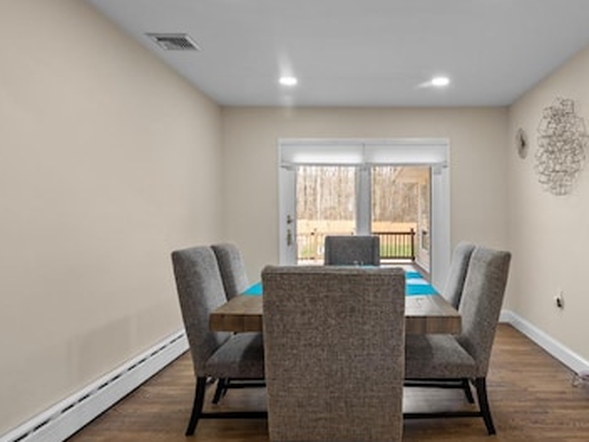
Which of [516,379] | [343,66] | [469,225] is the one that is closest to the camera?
[516,379]

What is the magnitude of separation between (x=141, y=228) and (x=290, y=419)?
2101mm

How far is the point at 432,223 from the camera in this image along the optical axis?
4661mm

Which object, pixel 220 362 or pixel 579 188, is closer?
pixel 220 362

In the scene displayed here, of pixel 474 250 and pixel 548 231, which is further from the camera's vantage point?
pixel 548 231

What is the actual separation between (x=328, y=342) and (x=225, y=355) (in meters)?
1.00

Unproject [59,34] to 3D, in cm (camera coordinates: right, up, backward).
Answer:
(-119, 98, -245)

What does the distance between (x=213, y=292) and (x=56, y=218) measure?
2.86ft

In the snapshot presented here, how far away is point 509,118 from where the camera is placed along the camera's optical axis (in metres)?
4.28

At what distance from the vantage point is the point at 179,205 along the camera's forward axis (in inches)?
152

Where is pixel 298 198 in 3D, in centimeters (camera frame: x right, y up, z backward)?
(10, 26, -491)

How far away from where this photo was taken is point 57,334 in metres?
2.42

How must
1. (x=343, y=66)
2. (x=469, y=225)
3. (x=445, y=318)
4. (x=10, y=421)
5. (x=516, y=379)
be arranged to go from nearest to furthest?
(x=445, y=318) < (x=10, y=421) < (x=516, y=379) < (x=343, y=66) < (x=469, y=225)

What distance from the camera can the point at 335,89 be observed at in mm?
4003

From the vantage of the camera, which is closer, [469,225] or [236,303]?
[236,303]

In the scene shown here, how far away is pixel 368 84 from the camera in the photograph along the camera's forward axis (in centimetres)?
380

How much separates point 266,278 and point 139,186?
2.06m

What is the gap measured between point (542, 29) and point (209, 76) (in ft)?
8.71

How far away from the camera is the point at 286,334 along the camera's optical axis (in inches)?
58.7

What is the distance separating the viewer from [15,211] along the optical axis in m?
2.17

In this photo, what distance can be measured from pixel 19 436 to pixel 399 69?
10.8 feet

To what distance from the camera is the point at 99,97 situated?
279cm

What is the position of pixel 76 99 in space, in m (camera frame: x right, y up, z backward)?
(-1.17, 0.68, -2.58)
